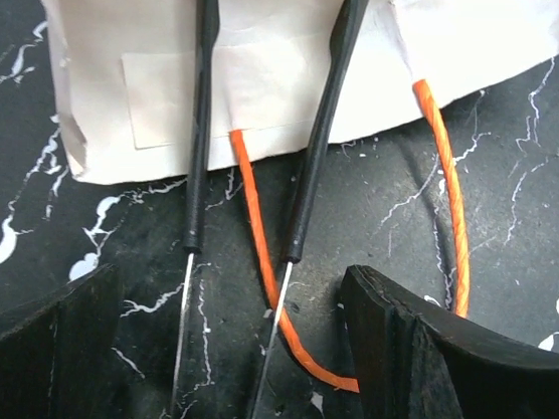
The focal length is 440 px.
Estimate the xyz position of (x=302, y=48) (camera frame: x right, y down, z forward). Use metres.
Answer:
(0.009, -0.068, 0.187)

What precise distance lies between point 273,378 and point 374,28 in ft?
0.46

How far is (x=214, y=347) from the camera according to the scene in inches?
6.02

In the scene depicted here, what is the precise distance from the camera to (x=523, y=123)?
0.18 meters

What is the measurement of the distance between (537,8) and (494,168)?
5.7cm

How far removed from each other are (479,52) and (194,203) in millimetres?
120

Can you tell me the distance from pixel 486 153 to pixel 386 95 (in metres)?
0.05

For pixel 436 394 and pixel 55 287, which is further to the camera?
pixel 55 287

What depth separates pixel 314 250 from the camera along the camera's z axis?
0.17m

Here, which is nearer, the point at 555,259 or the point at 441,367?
the point at 441,367

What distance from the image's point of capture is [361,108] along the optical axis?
0.17 meters

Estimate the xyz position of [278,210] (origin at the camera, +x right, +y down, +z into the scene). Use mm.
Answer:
(0, 1, 169)

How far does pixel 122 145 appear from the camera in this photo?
0.525 ft

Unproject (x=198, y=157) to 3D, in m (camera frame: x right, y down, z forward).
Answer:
(-0.029, -0.018, 0.152)

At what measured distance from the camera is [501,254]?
0.550 ft

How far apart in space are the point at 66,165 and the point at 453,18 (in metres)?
0.16

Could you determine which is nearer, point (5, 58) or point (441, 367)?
point (441, 367)

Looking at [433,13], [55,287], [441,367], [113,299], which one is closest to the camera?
[441,367]

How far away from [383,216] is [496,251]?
0.04m

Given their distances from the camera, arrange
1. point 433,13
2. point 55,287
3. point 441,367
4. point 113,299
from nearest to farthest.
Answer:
point 441,367
point 113,299
point 55,287
point 433,13

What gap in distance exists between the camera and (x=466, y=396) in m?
0.07

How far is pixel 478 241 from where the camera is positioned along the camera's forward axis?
0.553 ft

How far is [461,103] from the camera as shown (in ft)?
0.61
